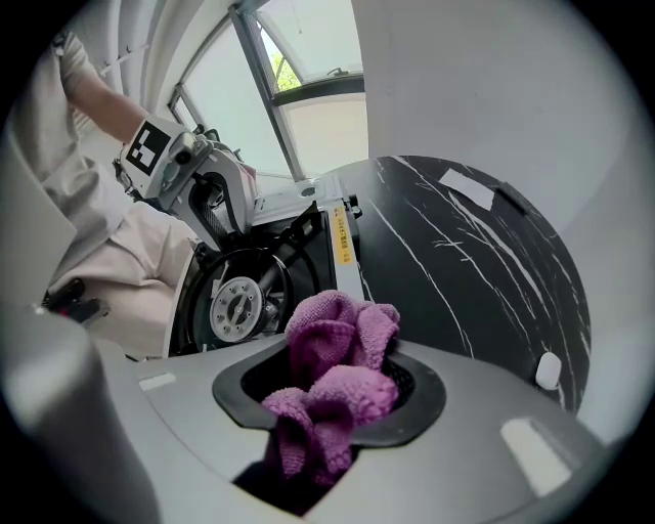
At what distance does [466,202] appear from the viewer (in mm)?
252

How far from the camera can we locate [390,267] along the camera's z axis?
0.714 ft

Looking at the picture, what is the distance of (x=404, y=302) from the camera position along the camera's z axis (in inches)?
7.42

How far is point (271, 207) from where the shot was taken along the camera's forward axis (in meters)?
0.21

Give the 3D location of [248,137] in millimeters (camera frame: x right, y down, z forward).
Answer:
(-918, -1352, 1359)

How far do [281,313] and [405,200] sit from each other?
0.30 meters

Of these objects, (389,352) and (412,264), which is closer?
(389,352)

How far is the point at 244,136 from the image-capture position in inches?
53.94

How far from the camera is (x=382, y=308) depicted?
0.319 feet

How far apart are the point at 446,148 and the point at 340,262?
2.229ft

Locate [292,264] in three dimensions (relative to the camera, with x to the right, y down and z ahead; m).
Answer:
(-0.037, 0.007, 0.150)

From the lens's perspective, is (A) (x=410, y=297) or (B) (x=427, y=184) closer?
(A) (x=410, y=297)

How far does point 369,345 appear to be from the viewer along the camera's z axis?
70mm

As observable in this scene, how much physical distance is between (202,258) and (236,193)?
0.11 m

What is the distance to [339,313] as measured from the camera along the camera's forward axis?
0.09 metres

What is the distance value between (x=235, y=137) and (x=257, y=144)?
0.41 meters

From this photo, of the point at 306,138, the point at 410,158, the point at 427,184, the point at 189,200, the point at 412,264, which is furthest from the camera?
the point at 306,138

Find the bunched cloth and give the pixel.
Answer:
[334,385]
